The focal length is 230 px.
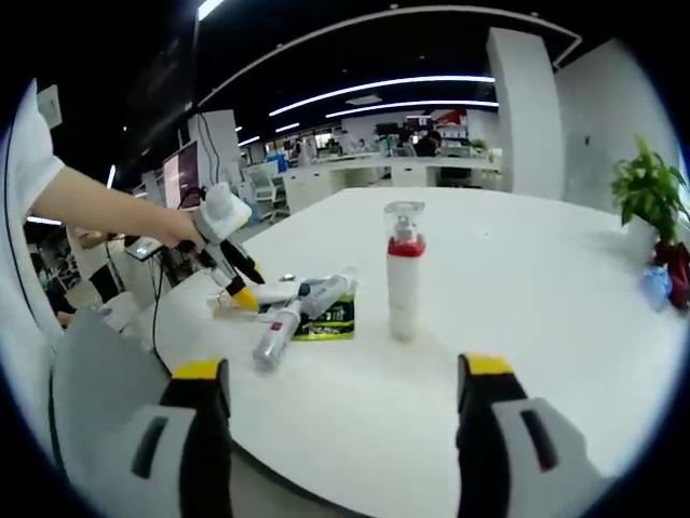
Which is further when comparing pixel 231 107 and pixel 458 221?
pixel 231 107

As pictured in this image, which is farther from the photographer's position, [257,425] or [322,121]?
[322,121]

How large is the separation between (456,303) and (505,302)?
0.284 ft

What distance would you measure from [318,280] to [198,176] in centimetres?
48.9

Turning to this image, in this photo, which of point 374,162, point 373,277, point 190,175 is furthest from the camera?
point 374,162

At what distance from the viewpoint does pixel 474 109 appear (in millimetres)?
4002

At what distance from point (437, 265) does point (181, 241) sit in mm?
448

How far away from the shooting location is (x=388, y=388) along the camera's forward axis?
0.692ft

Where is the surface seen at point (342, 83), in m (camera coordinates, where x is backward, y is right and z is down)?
(-3.867, -0.036, -3.829)

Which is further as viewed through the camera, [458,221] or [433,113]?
[433,113]

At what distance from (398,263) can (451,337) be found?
13.0 cm

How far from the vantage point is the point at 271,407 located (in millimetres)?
202

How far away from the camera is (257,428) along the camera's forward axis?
17.6cm

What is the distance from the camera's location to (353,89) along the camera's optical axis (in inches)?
155.73

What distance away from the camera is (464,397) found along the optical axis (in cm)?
6.8

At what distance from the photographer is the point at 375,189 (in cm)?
112.8

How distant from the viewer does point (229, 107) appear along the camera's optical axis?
382.6cm

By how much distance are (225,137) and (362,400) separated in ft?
17.336

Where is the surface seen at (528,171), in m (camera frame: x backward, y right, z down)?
(-1.757, 2.049, -0.973)

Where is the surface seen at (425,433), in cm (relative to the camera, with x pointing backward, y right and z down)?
(-15.5, 7.6, 16.3)

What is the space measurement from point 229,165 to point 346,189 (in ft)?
11.226

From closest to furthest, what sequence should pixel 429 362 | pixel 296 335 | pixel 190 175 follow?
pixel 429 362
pixel 296 335
pixel 190 175

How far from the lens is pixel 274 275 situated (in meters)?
0.473
